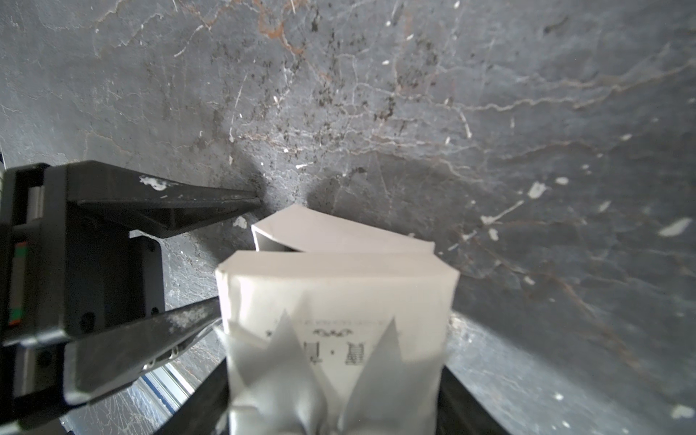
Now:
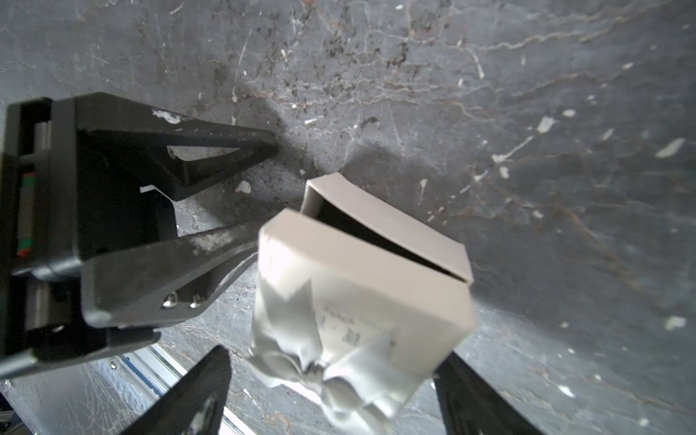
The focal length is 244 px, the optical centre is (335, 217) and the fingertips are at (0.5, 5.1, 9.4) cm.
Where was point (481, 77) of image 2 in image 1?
[469, 137]
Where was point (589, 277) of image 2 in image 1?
[585, 352]
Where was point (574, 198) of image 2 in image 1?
[567, 268]
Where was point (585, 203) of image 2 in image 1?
[580, 275]
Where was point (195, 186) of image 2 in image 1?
[181, 229]
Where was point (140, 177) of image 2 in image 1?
[128, 225]
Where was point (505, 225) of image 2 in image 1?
[495, 288]
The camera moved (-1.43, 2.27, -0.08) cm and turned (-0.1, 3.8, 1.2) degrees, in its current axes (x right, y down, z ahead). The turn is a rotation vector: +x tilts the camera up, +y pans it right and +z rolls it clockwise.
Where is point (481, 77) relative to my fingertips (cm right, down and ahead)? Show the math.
Match in image 1: (469, 137)
Lens distortion: small
Without the rotation = (469, 137) rotated by (0.1, -3.8, -1.2) degrees = (447, 137)
Disparity in y = 137 - 77 = 60 px
Pixels from centre = 137 - 217 = -80 px
Depth = (focal length * move down - pixels from centre * move ahead) / disparity = (244 * 2.27 - (-80) * (-0.08)) / 60 = (553.88 - 6.4) / 60 = 547.48 / 60 = 9.1 cm
Right of the camera ~ 5.5 cm
Down from the camera ~ -4.9 cm
From the fingertips = (right, down, depth) - fingertips = (5.5, -4.9, 9.1) - (0.5, 5.1, 9.4) = (5.0, -10.0, -0.3) cm
Between the fingers? no
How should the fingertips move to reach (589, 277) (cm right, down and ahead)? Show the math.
Match in image 1: (585, 352)
Lens distortion: small
Without the rotation = (585, 352) rotated by (0.1, -3.8, -1.2) degrees = (556, 338)
Disparity in y = 338 - 277 = 61 px
Pixels from centre = 338 - 217 = 121 px
Depth = (focal length * move down - pixels from centre * move ahead) / disparity = (244 * 2.27 - 121 * (-0.08)) / 61 = (553.88 - (-9.68)) / 61 = 563.56 / 61 = 9.2 cm
Right of the camera ~ 9.6 cm
Down from the camera ~ 2.1 cm
From the fingertips = (right, down, depth) - fingertips = (9.6, 2.1, 9.2) - (0.5, 5.1, 9.4) = (9.1, -3.0, -0.2) cm
Between the fingers? no
